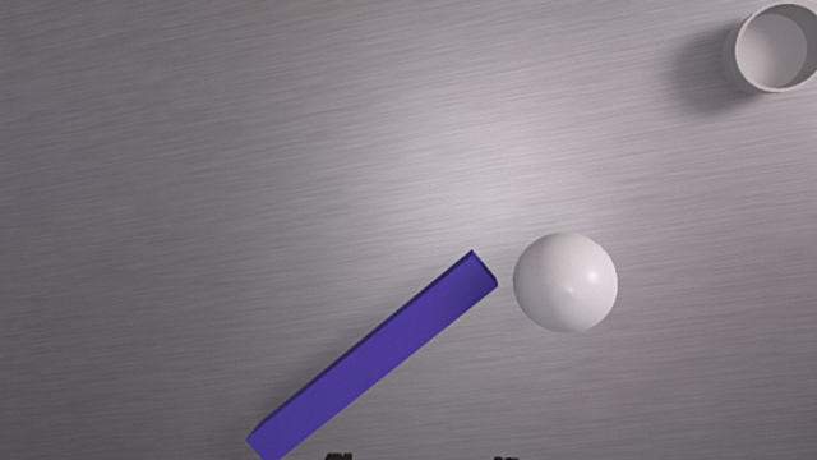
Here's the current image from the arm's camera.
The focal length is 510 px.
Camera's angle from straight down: 10 deg
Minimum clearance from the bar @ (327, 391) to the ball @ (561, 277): 0.2 inches
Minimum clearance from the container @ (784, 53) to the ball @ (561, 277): 3.2 inches
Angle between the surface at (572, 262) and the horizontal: 34 deg
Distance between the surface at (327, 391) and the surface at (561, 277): 4.5 inches
